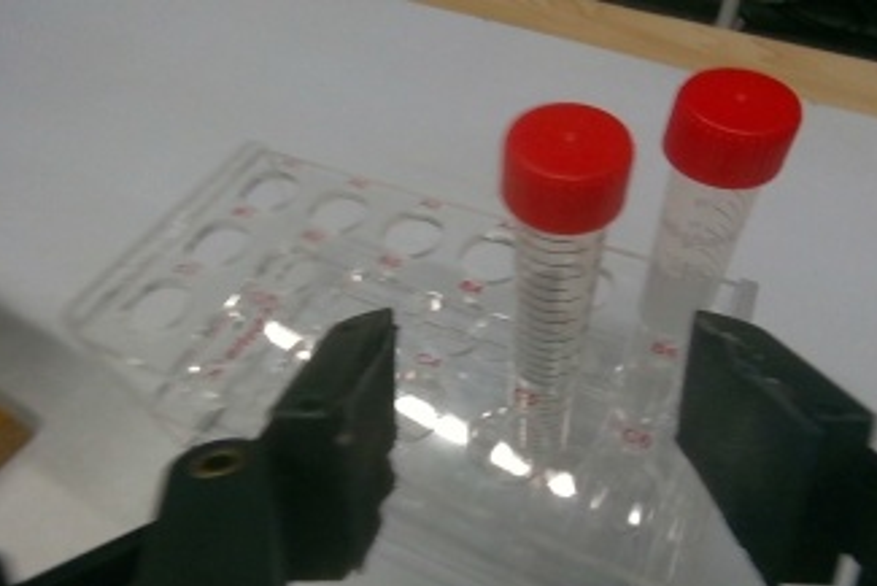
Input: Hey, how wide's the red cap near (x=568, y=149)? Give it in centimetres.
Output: 1.9 centimetres.
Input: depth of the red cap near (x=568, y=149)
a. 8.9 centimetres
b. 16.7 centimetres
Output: a
